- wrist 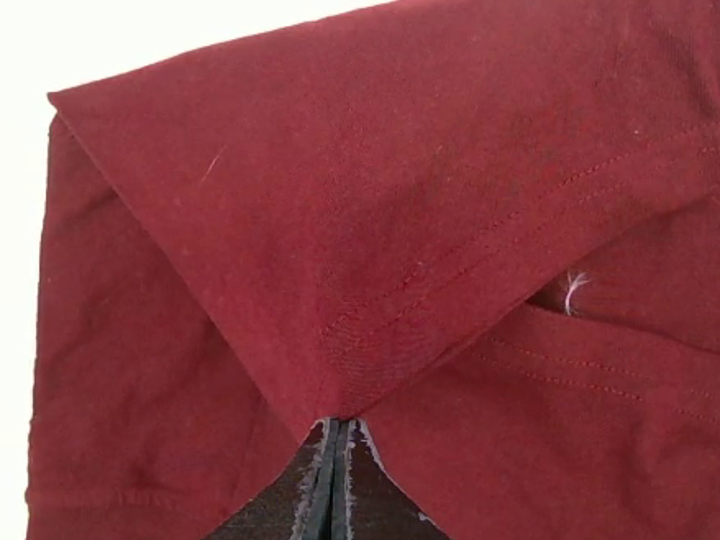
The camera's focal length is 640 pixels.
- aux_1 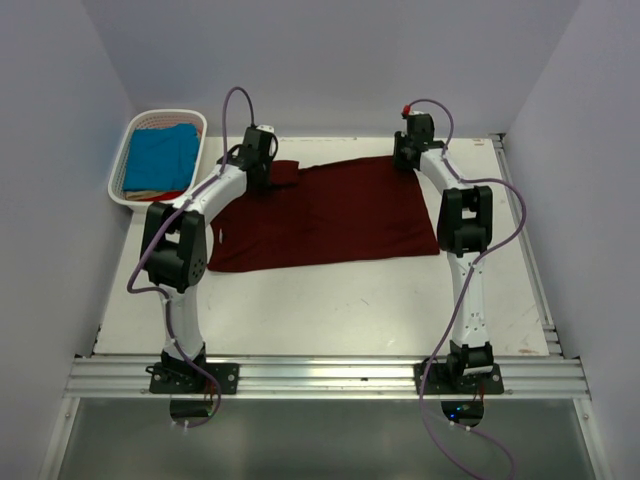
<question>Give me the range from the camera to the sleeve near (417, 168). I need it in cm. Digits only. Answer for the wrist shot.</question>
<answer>20.6</answer>
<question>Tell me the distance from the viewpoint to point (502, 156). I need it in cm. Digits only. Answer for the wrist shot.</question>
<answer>20.4</answer>
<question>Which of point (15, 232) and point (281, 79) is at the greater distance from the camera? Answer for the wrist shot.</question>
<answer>point (15, 232)</answer>
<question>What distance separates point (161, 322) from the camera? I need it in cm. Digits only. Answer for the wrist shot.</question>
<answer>23.4</answer>
